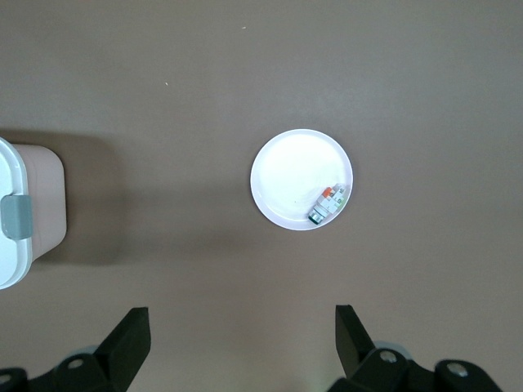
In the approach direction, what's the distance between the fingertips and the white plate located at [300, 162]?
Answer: about 0.427m
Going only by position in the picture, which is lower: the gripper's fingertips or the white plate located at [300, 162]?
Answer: the gripper's fingertips
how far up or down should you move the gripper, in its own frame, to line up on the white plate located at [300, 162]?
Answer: 0.074m up
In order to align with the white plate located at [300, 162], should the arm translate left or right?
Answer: right
